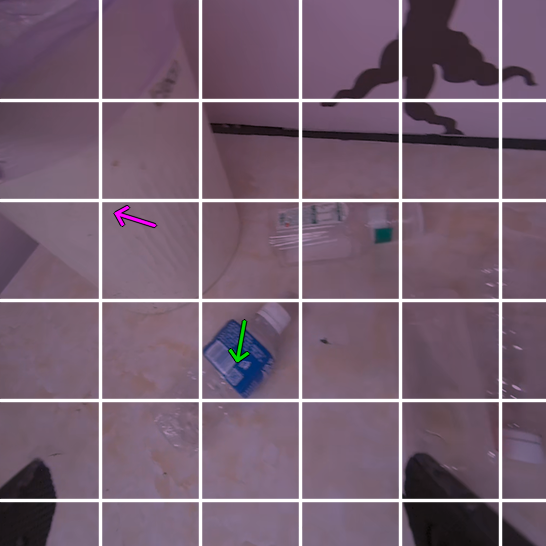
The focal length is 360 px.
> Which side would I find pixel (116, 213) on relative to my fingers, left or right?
left
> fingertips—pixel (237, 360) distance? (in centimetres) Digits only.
24.7
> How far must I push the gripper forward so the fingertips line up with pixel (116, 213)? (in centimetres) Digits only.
25.5
